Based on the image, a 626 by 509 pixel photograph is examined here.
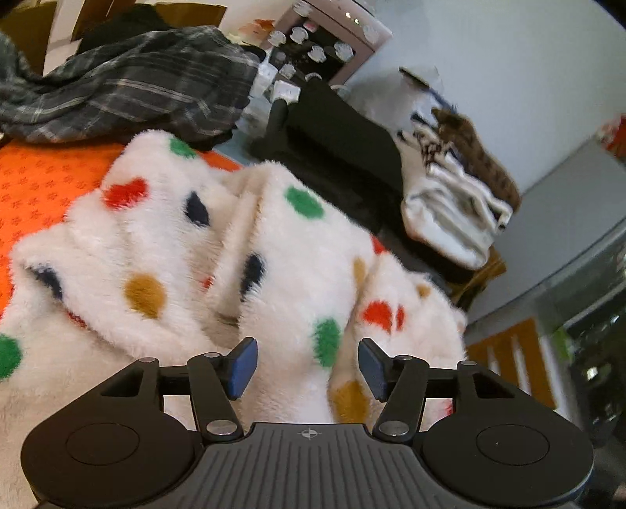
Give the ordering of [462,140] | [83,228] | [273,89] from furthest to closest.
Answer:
[273,89] → [462,140] → [83,228]

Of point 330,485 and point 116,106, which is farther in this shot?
point 116,106

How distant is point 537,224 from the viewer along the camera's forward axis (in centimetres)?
106.4

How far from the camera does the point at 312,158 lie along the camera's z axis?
40.8 centimetres

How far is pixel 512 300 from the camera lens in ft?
3.507

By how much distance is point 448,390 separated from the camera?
0.085 metres

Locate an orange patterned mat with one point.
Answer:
(43,184)

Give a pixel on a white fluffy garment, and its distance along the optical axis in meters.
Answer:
(274, 243), 0.195 meters

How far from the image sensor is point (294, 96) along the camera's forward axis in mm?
619

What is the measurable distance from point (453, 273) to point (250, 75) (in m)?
0.536

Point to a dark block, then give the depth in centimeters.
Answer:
[344, 133], 41.9 centimeters

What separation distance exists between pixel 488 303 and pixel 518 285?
0.174 metres

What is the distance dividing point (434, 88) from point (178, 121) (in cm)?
88.4

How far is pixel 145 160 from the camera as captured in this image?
20.3 cm

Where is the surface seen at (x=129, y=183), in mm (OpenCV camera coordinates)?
(-136, -66, 184)

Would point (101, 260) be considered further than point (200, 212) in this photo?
No

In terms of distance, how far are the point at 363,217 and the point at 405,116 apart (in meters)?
0.308

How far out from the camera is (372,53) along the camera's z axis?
63.3 centimetres

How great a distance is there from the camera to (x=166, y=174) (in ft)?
0.696

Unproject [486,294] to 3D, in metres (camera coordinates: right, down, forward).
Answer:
(0.836, 0.110, 1.201)

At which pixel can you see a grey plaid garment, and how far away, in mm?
[129, 86], 220 mm
